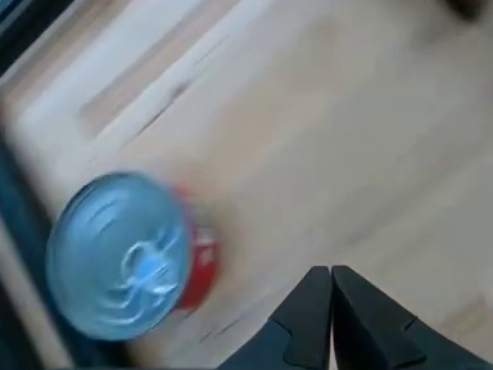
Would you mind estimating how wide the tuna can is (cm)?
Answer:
about 8.8cm
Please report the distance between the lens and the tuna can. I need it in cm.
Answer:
about 21.1cm
